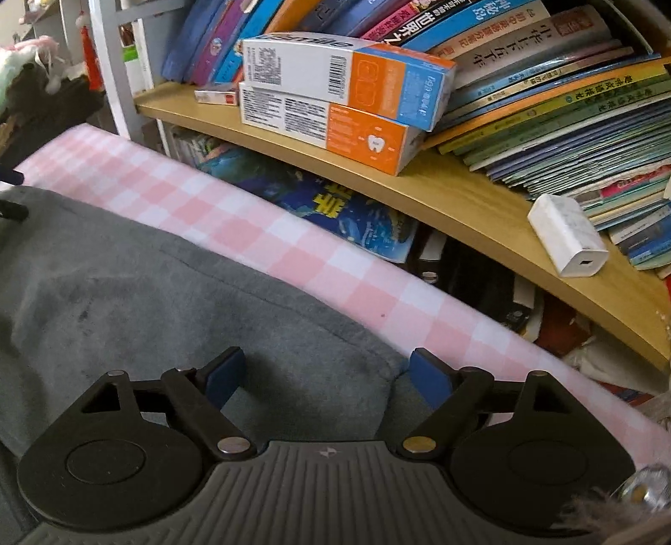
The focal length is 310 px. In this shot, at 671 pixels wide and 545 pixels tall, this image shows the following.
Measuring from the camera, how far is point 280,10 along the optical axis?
19.3cm

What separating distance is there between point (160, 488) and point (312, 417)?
105 millimetres

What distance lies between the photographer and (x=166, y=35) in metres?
0.284

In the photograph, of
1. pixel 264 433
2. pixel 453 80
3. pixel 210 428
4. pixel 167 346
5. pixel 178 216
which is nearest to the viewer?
pixel 210 428

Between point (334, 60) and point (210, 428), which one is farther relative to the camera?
point (334, 60)

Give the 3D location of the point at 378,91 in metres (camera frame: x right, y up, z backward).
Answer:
(0.027, 0.109, -0.168)

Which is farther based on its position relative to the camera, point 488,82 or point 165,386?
point 488,82

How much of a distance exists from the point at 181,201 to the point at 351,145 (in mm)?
144

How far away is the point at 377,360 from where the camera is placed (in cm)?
15.2

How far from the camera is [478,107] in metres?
0.182

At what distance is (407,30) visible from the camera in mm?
169

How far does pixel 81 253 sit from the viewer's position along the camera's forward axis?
0.184 meters

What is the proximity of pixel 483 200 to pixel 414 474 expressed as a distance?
196 mm

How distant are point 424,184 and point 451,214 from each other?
3.1 cm

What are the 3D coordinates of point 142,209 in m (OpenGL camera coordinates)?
(-0.163, 0.055, -0.230)

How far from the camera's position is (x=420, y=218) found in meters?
0.200

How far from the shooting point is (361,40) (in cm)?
18.3

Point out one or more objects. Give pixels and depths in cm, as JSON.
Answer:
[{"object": "small red-and-white box", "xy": [216, 97], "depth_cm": 26.8}, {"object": "wooden bookshelf", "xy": [484, 199], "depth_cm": 19.9}, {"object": "white charger block", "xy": [566, 235], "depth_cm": 15.1}]
